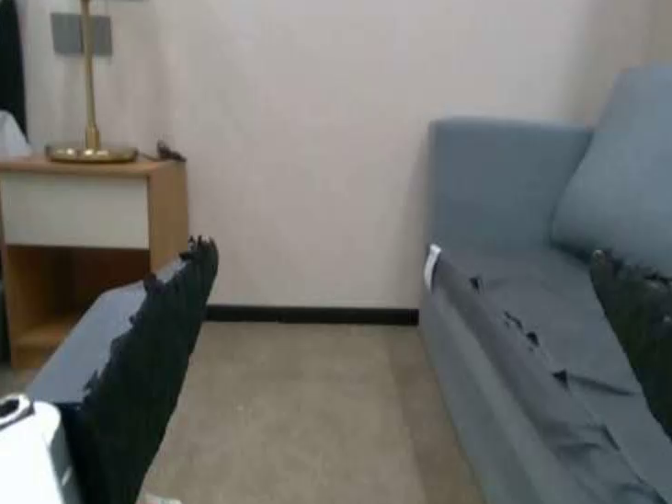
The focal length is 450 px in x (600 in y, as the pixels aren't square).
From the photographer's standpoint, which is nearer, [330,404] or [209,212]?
[330,404]

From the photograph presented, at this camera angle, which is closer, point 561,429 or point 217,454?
point 561,429

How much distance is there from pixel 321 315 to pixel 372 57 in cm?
69.8

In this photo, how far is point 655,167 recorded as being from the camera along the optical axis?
1000mm

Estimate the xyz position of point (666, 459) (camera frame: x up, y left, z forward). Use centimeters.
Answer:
(-17.1, -36.4, 46.3)

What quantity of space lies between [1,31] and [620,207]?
1799 millimetres

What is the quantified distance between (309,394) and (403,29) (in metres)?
0.94

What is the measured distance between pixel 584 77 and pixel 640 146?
1.688 feet

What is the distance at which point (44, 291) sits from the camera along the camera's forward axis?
4.558 feet

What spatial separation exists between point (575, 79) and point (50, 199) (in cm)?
164.7

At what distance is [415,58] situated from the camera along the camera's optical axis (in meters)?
1.50

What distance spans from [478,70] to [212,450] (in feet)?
3.98

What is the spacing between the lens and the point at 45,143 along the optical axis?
4.970 ft

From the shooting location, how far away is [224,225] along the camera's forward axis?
158.1 cm

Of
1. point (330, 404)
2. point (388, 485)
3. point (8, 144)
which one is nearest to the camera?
point (388, 485)

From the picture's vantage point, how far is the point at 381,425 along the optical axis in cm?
111.6

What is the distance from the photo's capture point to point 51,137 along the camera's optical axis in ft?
4.96

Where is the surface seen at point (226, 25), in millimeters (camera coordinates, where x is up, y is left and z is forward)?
(554, 354, 1484)

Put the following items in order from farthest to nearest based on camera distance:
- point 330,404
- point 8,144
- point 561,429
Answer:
1. point 8,144
2. point 330,404
3. point 561,429

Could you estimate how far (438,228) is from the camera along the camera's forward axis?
4.701 ft

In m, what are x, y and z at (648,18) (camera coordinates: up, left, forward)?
(0.606, -1.082, 1.473)

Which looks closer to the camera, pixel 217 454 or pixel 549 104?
pixel 217 454

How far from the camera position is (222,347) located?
4.757 feet
